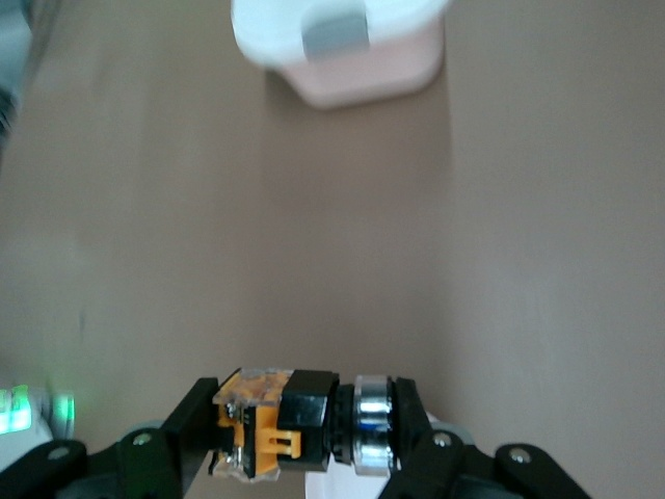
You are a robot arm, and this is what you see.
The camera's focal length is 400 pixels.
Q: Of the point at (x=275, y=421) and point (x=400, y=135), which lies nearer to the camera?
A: The point at (x=275, y=421).
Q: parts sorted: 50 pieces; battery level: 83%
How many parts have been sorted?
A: 50 pieces
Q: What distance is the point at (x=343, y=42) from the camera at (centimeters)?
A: 41.5 centimetres.
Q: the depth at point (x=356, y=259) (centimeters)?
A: 49.5 centimetres.
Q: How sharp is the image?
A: It is somewhat soft and hazy overall.
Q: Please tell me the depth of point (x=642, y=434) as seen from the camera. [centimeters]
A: 37.2 centimetres.
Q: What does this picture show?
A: A black gripper holds a black, orange and silver device above a plain brownish-grey surface, with a pale rounded container at the top edge and a green glow at the lower left.
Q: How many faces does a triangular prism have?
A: Five faces
